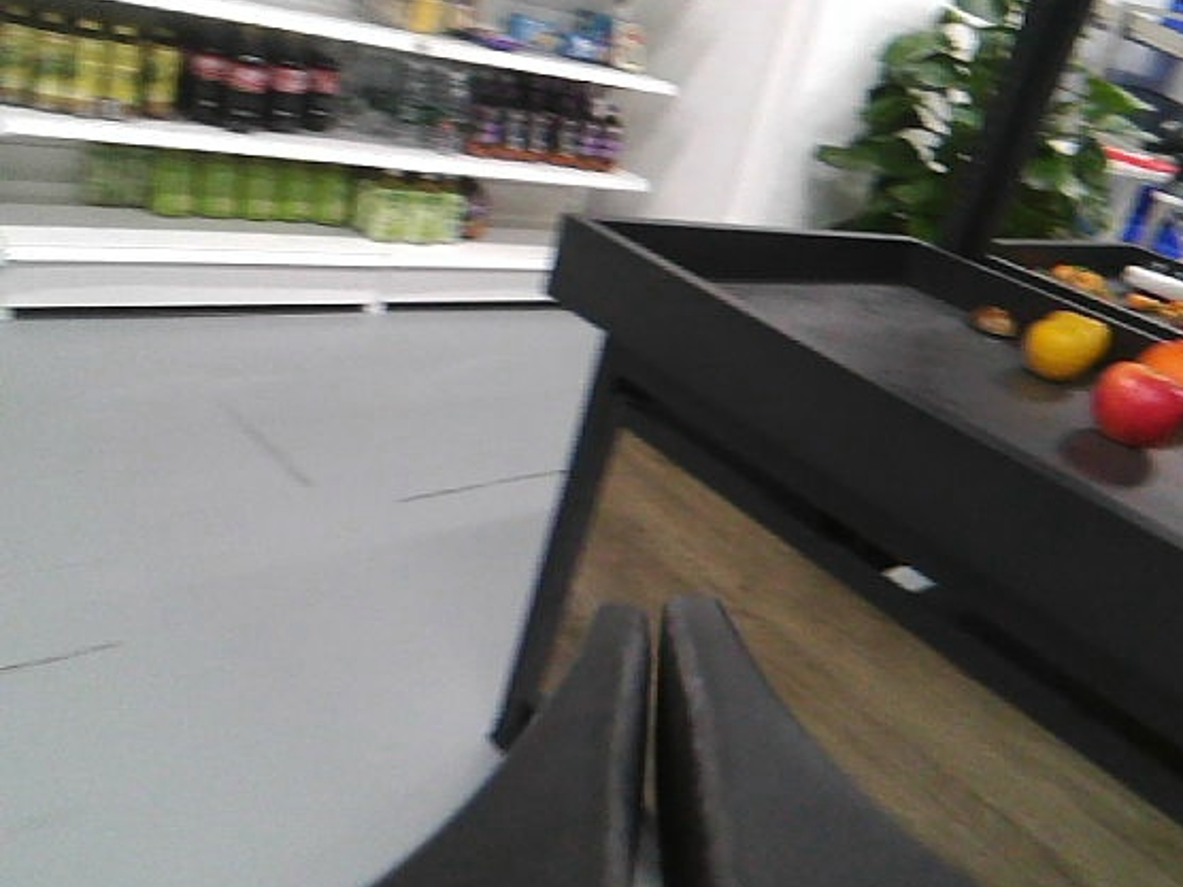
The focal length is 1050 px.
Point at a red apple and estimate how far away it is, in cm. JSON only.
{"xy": [1141, 405], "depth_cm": 114.5}
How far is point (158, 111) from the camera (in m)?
2.491
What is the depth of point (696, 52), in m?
3.390
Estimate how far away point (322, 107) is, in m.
2.762
